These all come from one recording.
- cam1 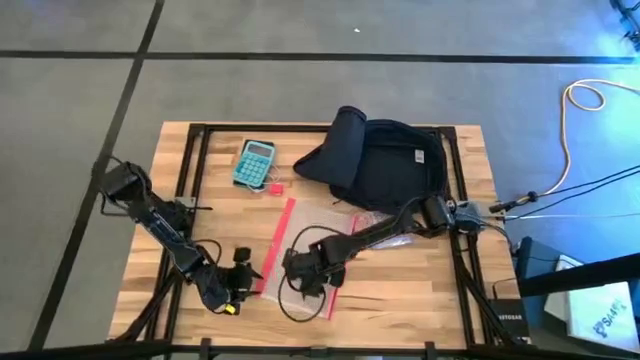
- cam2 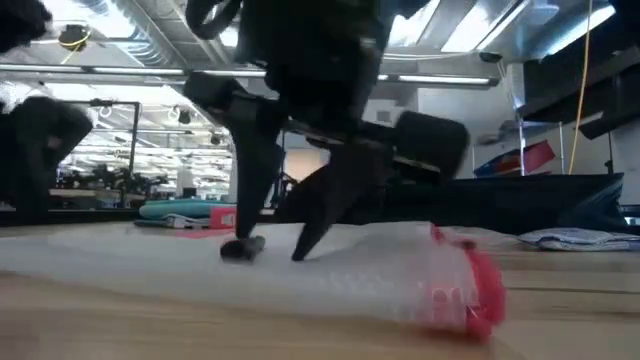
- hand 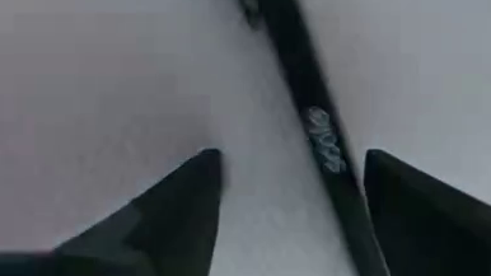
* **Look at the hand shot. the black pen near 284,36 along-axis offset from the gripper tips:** 10 mm
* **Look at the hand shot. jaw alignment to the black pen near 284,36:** 3 mm left, 34 mm up
